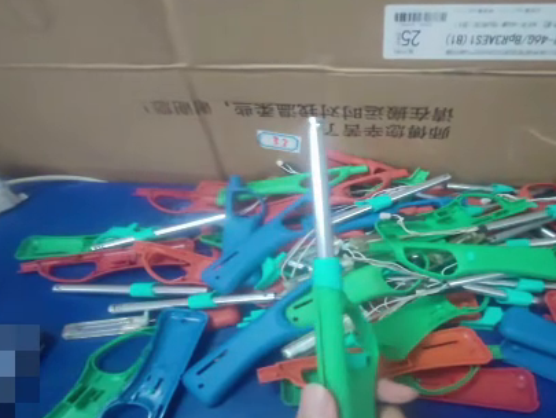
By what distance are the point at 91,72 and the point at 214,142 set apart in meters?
0.128

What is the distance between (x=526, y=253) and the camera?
316 millimetres

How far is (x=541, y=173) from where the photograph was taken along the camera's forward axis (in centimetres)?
40.8

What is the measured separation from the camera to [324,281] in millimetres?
219

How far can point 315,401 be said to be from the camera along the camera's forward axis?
19.2cm

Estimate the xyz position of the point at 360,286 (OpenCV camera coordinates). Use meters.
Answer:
(0.063, 0.078, 0.328)

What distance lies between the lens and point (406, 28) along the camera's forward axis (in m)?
0.322

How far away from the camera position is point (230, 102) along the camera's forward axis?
0.422 metres

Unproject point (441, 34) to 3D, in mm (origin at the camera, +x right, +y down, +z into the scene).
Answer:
(121, -169, 318)

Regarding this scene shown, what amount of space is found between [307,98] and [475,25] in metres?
0.151

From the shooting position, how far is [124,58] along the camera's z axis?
406 millimetres

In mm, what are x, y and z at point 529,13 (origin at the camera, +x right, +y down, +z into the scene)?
(175, -180, 292)

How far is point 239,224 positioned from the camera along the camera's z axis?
39.1 centimetres

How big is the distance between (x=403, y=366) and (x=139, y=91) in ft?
1.247

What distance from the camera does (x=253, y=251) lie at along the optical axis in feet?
1.183

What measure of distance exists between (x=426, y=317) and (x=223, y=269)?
0.529 ft
